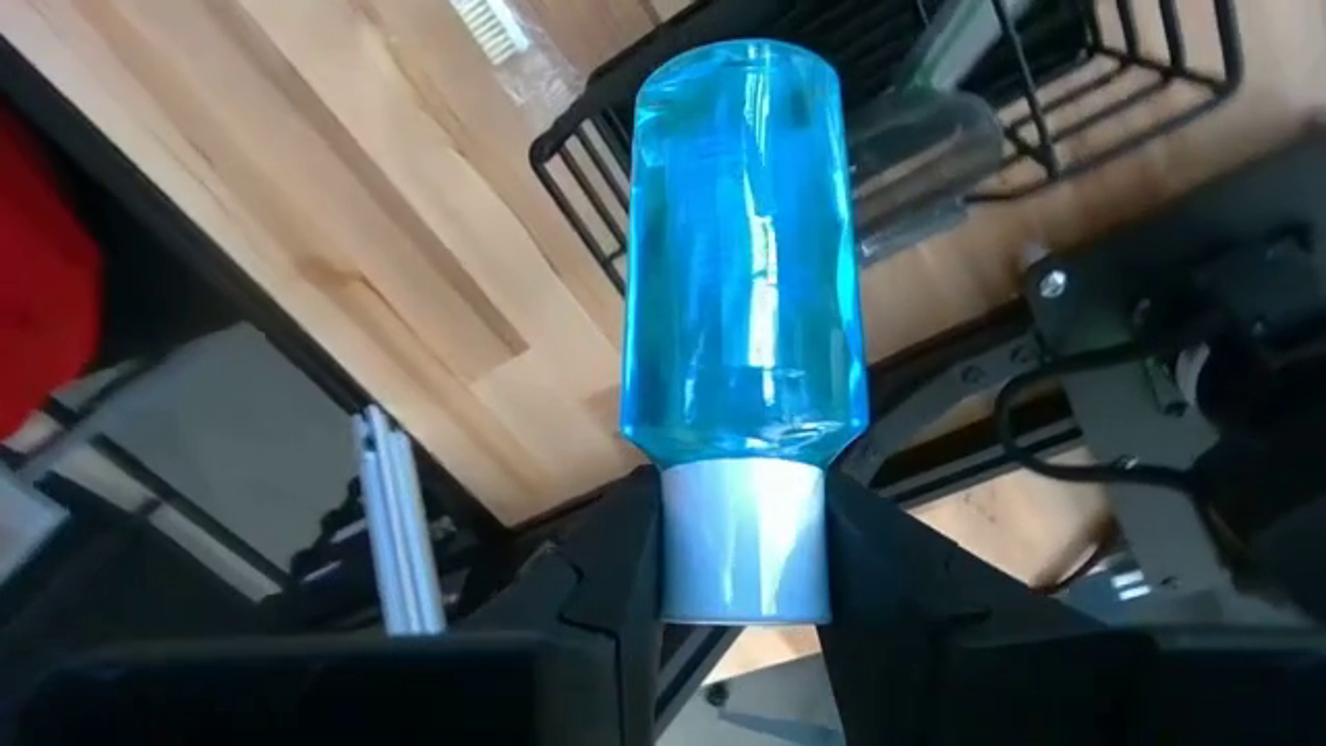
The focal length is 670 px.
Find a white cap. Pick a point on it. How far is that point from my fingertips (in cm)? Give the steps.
Where the fingertips would meet: at (741, 486), depth ≈ 10.9 cm
White cap: at (742, 504), depth ≈ 8.3 cm
Forward = object depth - fingertip depth = 8.3 - 10.9 = -2.6 cm
Right of the fingertips ≈ -0.2 cm
Down from the fingertips ≈ -0.2 cm
Total distance = √(forward² + right² + down²) = √((-2.6)² + (-0.2)² + (-0.2)²) = 2.6 cm
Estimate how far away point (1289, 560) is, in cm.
15.7
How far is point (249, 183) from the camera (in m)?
0.29
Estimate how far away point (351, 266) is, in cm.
30.9
